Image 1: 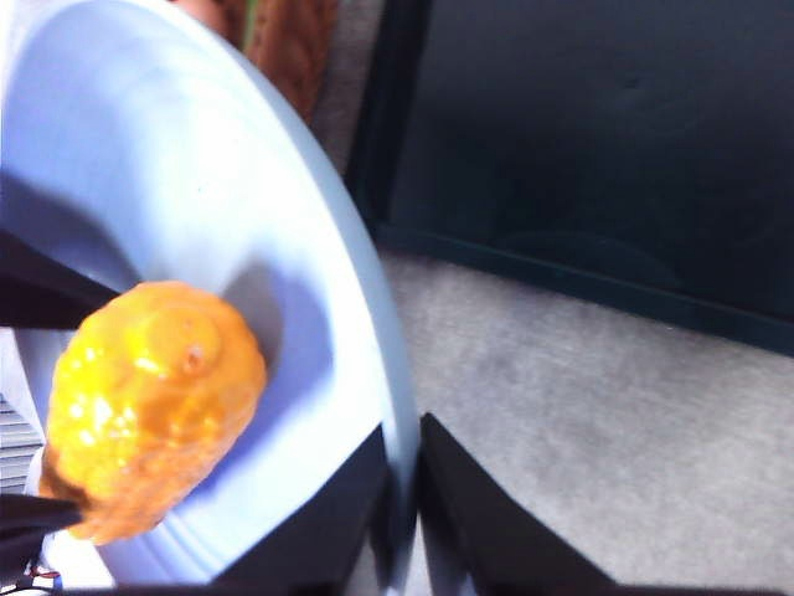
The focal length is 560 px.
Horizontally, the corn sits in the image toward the left.
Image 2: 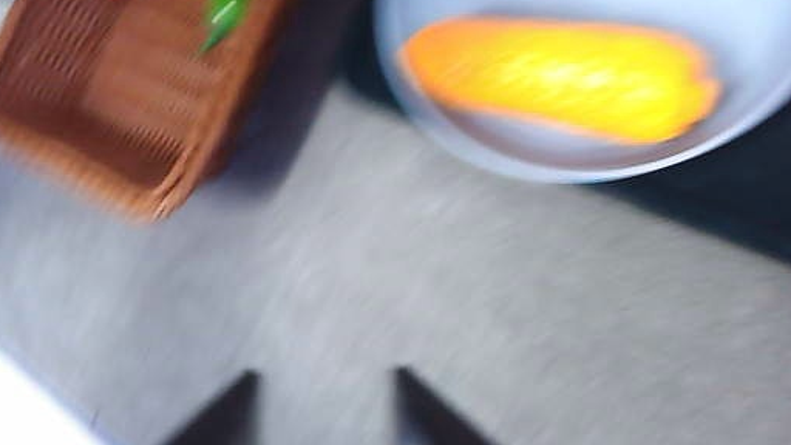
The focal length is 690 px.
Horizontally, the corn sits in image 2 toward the right.
